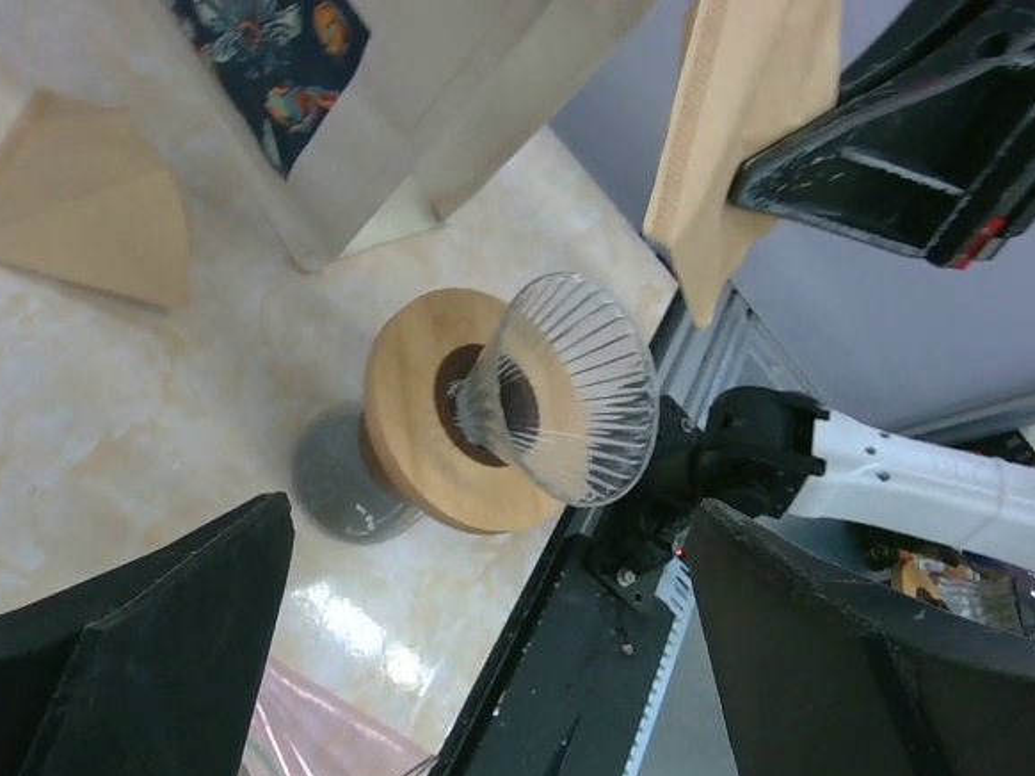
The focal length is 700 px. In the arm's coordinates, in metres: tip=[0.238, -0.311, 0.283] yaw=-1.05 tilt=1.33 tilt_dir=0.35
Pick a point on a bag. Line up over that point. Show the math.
Bag: pixel (370, 114)
Spot straight below the gripper: (192, 637)
Gap right in the image ≈ 0.023 m
Gap up in the image ≈ 0.268 m
Image right, in the arm's axes = (cos(yaw), sin(yaw)) = (cos(-1.05), sin(-1.05)) = (0.498, -0.867)
Image up, in the arm's axes = (-sin(yaw), cos(yaw)) = (0.867, 0.498)
Move = gap right × image right + gap up × image up = 0.023 × (0.498, -0.867) + 0.268 × (0.867, 0.498) = (0.244, 0.114) m
Target = tip + move = (0.238, -0.311) + (0.244, 0.114) = (0.482, -0.197) m
Length of the move = √(0.244² + 0.114²) = 0.269 m
Already lined up (within 0.02 m)? 0.269 ≥ 0.02, so no
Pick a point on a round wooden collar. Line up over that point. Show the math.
Round wooden collar: pixel (477, 493)
Spot straight below the gripper: (192, 637)
Gap right in the image ≈ 0.082 m
Gap up in the image ≈ 0.054 m
Image right, in the arm's axes = (cos(yaw), sin(yaw)) = (cos(-1.05), sin(-1.05)) = (0.498, -0.867)
Image up, in the arm's axes = (-sin(yaw), cos(yaw)) = (0.867, 0.498)
Move = gap right × image right + gap up × image up = 0.082 × (0.498, -0.867) + 0.054 × (0.867, 0.498) = (0.088, -0.044) m
Target = tip + move = (0.238, -0.311) + (0.088, -0.044) = (0.326, -0.355) m
Length of the move = √(0.088² + (-0.044)²) = 0.098 m
Already lined up (within 0.02 m)? 0.098 ≥ 0.02, so no
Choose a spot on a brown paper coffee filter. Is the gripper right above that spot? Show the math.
Brown paper coffee filter: pixel (73, 203)
Spot straight below the gripper: (192, 637)
Gap right in the image ≈ -0.102 m
Gap up in the image ≈ 0.211 m
Image right, in the arm's axes = (cos(yaw), sin(yaw)) = (cos(-1.05), sin(-1.05)) = (0.498, -0.867)
Image up, in the arm's axes = (-sin(yaw), cos(yaw)) = (0.867, 0.498)
Move = gap right × image right + gap up × image up = -0.102 × (0.498, -0.867) + 0.211 × (0.867, 0.498) = (0.132, 0.194) m
Target = tip + move = (0.238, -0.311) + (0.132, 0.194) = (0.370, -0.117) m
Length of the move = √(0.132² + 0.194²) = 0.235 m
Lined up (within 0.02 m)? 0.235 ≥ 0.02, so no
